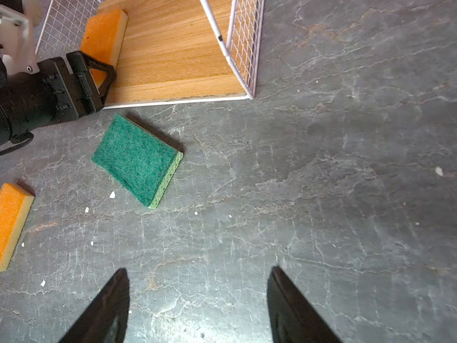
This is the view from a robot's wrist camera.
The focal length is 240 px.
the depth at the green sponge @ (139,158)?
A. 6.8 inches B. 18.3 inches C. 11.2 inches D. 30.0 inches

C

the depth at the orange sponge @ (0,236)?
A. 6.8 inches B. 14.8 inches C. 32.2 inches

B

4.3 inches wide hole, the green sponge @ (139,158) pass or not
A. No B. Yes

B

